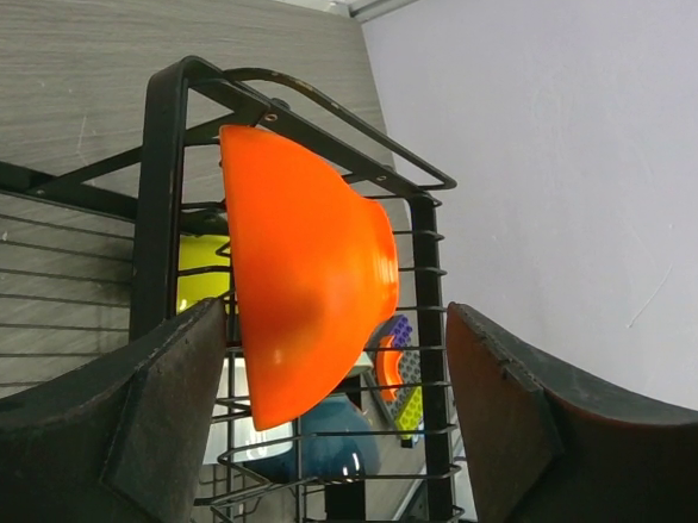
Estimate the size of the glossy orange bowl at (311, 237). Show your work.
Actual size ≈ 8.1 cm
Edge pixels: (302, 148), (328, 392)
Size in the image = √((328 - 302)² + (392 - 148)²) = 245 px
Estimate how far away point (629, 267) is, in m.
0.765
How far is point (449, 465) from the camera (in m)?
0.298
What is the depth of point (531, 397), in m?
0.073
